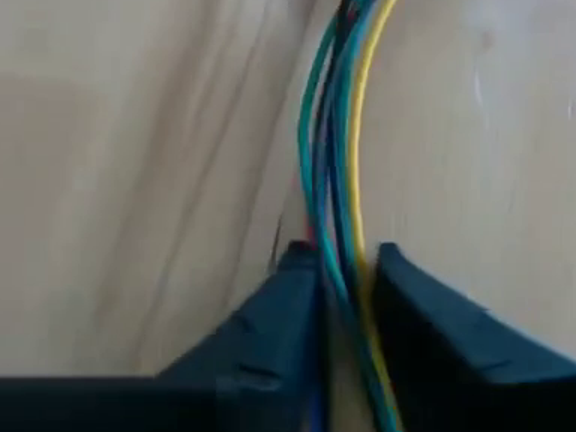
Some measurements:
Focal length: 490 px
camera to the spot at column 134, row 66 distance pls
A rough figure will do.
10 centimeters

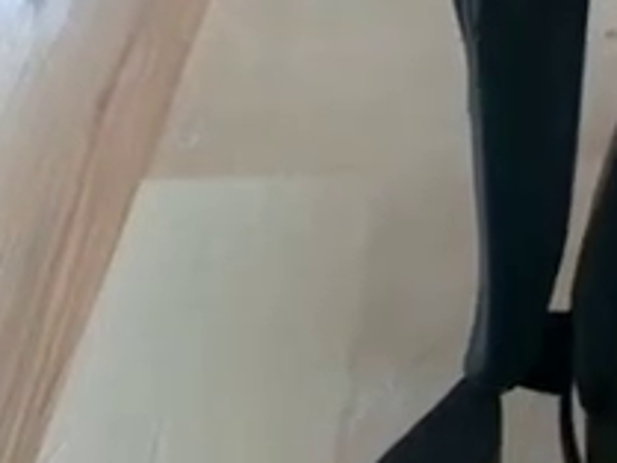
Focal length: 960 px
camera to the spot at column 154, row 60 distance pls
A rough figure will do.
22 centimeters

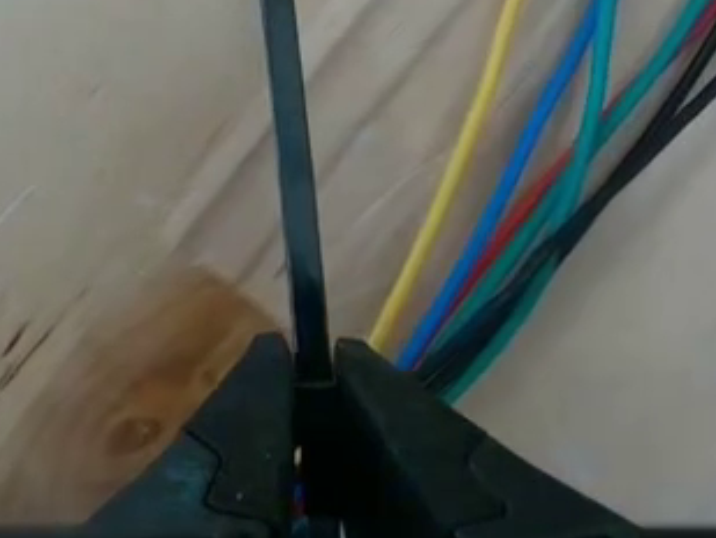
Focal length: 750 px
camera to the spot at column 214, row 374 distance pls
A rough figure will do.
13 centimeters

